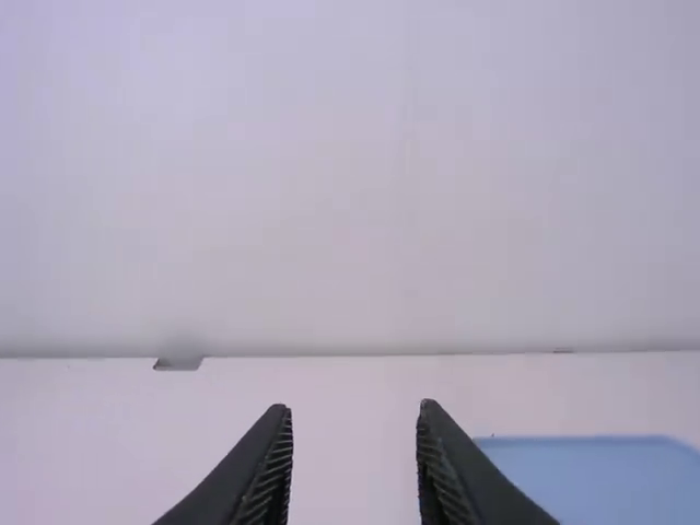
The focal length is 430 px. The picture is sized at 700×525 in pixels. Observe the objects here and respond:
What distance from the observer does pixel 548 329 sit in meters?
0.647

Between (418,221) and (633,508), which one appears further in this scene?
(418,221)

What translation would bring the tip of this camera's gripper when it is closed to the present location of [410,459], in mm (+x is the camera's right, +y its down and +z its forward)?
(63, 172, 365)

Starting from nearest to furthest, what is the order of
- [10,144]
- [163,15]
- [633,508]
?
[633,508] → [163,15] → [10,144]

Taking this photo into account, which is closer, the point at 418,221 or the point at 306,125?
the point at 306,125

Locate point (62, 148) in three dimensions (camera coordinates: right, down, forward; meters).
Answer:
(-0.377, -0.156, 0.554)

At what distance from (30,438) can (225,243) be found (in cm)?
32.0

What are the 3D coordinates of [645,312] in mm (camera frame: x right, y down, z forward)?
(442, 67, 637)

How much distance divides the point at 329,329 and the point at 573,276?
1.194ft

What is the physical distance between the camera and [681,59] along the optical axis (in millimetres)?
520

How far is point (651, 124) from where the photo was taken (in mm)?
545

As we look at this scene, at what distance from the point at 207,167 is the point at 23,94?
239 mm

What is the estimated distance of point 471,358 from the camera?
634mm

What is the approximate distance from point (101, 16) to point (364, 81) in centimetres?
32.2

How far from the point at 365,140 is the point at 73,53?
0.371 m

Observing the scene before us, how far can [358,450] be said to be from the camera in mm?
473

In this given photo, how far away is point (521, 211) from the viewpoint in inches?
23.01

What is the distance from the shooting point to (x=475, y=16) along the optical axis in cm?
50.5

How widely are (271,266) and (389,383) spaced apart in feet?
0.757

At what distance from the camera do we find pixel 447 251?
0.604 m

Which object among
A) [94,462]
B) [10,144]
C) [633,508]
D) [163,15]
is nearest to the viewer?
[633,508]

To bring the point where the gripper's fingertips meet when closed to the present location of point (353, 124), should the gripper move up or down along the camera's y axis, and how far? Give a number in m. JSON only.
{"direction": "up", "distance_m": 0.217}

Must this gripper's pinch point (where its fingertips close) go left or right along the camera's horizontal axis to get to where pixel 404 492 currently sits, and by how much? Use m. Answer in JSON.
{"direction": "right", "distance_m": 0.052}

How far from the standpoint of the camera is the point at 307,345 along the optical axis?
0.654m

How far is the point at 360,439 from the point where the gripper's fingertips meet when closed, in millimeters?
425

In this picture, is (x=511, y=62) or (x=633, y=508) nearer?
(x=633, y=508)

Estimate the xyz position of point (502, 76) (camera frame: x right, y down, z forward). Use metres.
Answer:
(0.187, -0.237, 0.526)
